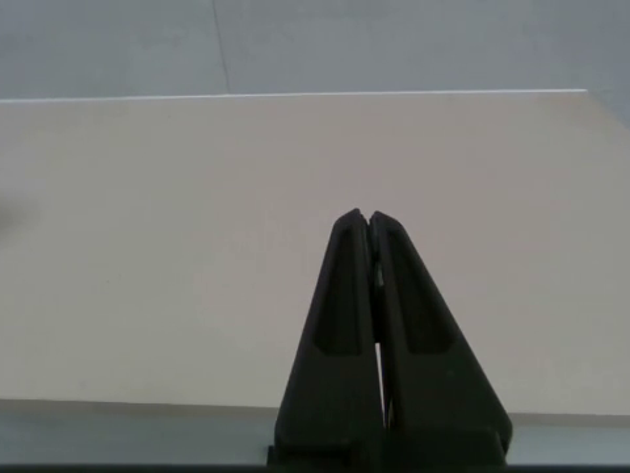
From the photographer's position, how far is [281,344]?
328 mm

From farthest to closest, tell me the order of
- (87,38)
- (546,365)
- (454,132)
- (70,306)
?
(87,38) → (454,132) → (70,306) → (546,365)

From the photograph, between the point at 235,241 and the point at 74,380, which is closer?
the point at 74,380

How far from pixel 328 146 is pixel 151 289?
0.261 metres

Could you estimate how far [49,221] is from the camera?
45.4cm

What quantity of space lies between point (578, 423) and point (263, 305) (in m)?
0.244

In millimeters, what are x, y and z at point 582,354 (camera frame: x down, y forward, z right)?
(87, 307, 197)

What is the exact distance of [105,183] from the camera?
0.496 m

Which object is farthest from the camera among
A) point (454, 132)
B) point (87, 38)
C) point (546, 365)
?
point (87, 38)

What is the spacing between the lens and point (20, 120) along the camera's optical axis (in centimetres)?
62.5

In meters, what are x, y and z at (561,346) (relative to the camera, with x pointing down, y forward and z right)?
(0.082, 0.312, 0.184)

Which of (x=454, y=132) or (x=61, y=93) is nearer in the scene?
(x=454, y=132)

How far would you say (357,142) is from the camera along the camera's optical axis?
1.705ft

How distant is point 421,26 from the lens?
663 millimetres

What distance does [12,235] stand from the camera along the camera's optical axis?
0.442 metres

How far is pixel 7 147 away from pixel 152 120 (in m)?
0.182

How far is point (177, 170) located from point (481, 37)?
50.9 cm

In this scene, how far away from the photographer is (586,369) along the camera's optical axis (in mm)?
298

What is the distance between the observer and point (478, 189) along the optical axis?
443mm

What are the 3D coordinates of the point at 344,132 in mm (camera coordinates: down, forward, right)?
(-131, 539, 37)

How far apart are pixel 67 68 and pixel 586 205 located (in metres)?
0.828

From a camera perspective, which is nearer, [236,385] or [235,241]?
[236,385]

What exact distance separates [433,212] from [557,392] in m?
0.195
